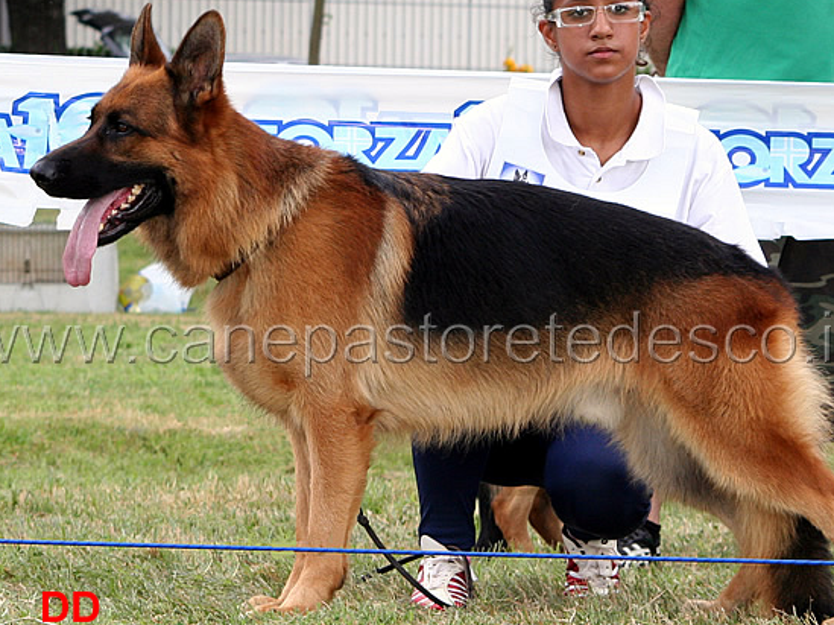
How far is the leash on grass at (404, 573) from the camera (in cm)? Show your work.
Endpoints: (357, 522), (471, 573)
True span: about 37.3 cm
Apparent span = sqrt((471 - 357)^2 + (573 - 522)^2) = 125 px
Focal length: about 2390 px
Distance = focal length * true span / apparent span = 2390 * 37.3 / 125 = 713.2 cm
